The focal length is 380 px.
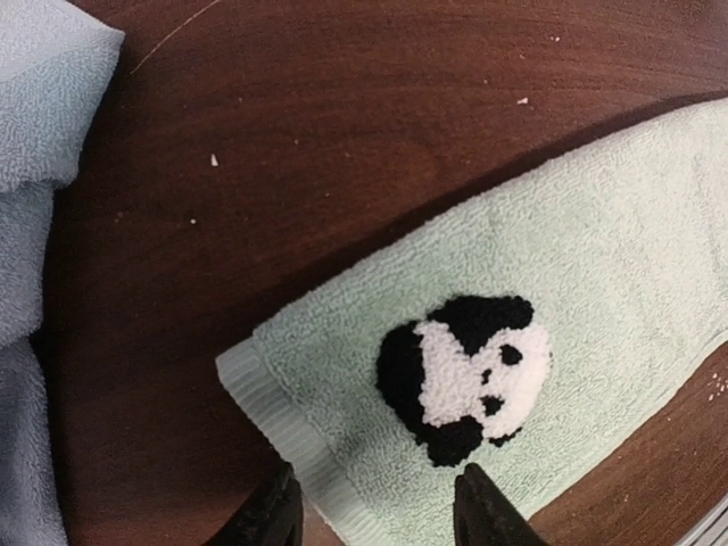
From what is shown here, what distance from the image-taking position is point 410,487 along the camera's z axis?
11.9cm

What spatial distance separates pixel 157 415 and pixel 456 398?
0.335 ft

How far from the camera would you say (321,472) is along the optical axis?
112 millimetres

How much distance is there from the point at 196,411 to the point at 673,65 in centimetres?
30.6

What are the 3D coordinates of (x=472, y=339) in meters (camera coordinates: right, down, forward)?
(0.032, 0.018, 0.120)

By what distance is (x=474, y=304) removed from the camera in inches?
4.82

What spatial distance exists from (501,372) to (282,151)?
104 millimetres

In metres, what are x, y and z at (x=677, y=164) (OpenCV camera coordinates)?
(0.156, -0.062, 0.148)

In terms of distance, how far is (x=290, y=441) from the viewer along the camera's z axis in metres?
0.109

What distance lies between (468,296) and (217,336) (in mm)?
83

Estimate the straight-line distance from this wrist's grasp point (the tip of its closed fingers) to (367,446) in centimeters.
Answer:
2.4

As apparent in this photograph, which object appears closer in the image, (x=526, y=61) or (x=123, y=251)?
(x=123, y=251)

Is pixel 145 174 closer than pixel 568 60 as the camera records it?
Yes

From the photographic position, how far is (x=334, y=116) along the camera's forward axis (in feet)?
0.406

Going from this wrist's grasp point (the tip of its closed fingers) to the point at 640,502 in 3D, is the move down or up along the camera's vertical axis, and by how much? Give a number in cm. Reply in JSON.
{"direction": "down", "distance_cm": 6.7}

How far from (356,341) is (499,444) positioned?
0.066 metres

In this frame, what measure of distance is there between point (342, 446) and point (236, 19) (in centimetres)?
15.9

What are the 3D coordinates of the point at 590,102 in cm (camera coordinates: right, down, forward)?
(10.0, -8.4, 14.4)

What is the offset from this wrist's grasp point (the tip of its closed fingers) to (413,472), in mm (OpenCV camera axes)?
(12, 11, 26)

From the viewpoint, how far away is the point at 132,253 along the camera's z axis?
0.112m

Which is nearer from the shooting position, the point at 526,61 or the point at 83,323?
the point at 83,323

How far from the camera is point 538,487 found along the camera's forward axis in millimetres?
133

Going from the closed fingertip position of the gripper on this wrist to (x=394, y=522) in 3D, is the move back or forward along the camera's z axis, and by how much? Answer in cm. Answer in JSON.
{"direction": "forward", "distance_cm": 2.5}

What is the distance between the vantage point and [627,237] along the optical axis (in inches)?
5.51

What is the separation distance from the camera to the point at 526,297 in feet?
0.420
